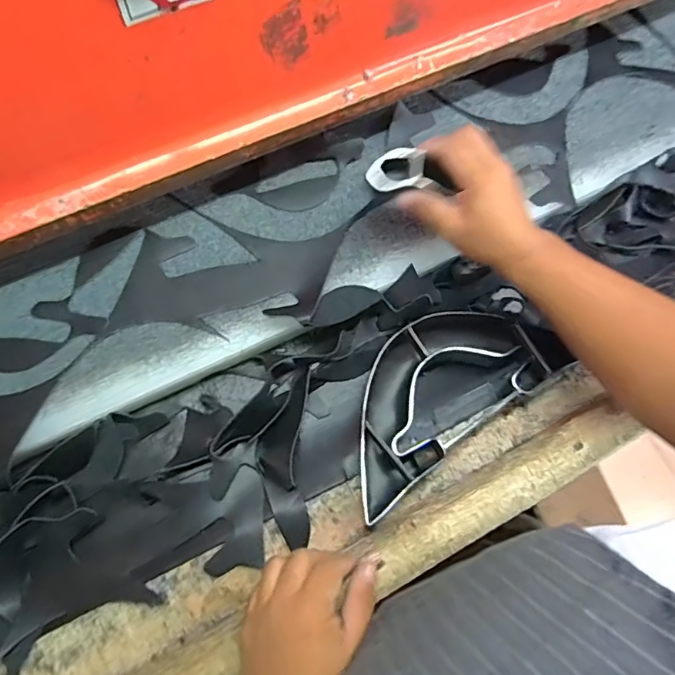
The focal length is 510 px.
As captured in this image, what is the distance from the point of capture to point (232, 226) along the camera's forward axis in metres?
0.494

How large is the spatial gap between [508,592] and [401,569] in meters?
0.164

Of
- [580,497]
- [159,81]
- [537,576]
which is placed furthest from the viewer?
[580,497]

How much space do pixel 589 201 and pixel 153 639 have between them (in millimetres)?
580

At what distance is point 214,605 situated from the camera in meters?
0.417

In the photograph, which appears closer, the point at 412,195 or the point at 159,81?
the point at 159,81

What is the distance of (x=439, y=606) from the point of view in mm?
274

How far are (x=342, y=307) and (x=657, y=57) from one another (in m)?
0.501

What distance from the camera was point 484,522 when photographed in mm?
423

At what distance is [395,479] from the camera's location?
46.3 centimetres

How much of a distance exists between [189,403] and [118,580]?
0.505 ft

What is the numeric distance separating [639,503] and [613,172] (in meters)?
1.119

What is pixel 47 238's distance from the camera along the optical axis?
0.418 metres

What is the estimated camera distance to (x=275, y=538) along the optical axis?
1.435 ft

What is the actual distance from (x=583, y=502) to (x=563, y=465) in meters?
1.130

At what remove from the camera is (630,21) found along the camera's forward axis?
62.4cm

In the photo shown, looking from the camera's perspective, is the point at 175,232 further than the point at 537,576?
Yes

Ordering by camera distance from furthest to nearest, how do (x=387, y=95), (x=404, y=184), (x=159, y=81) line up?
1. (x=387, y=95)
2. (x=404, y=184)
3. (x=159, y=81)

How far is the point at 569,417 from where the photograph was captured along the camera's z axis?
473 mm

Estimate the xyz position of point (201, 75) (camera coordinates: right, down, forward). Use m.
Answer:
(-0.104, -0.199, 0.381)

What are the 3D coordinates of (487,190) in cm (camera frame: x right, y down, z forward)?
(12.2, -12.0, 41.8)

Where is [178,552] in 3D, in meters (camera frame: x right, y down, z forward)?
(-0.132, 0.178, 0.427)

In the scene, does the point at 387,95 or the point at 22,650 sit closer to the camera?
the point at 22,650
